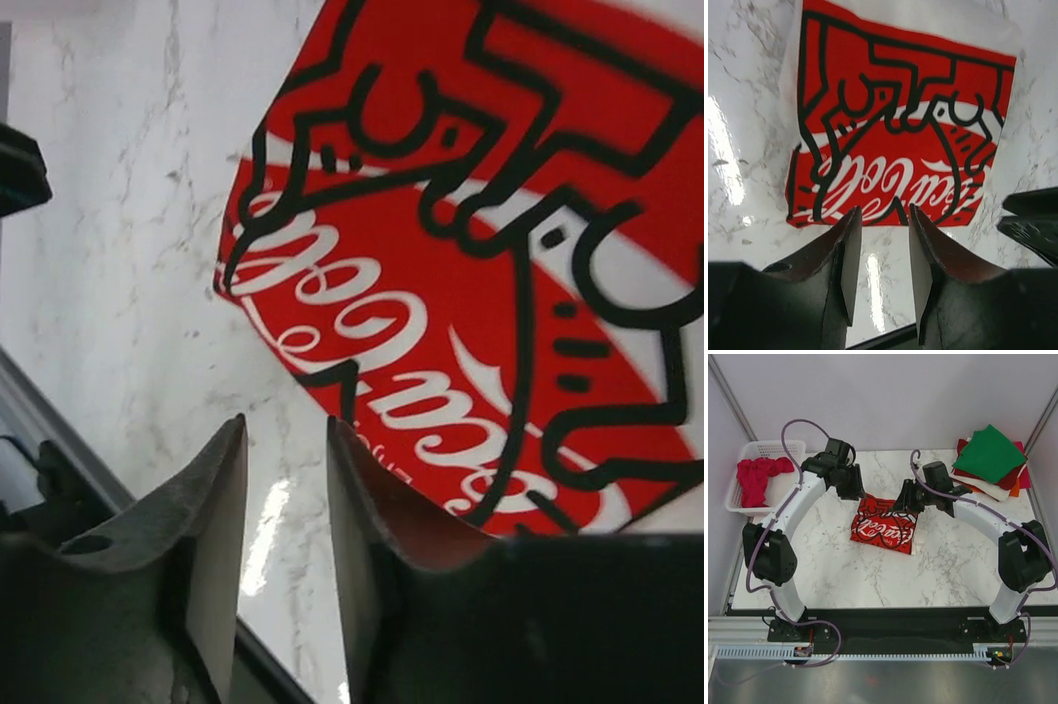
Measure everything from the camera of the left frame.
the shirt seen at (533, 307) lateral offset from the gripper axis: right: 0.09 m
the shirt seen at (533, 307) offset from the fingertips along pointing direction: 0.07 m
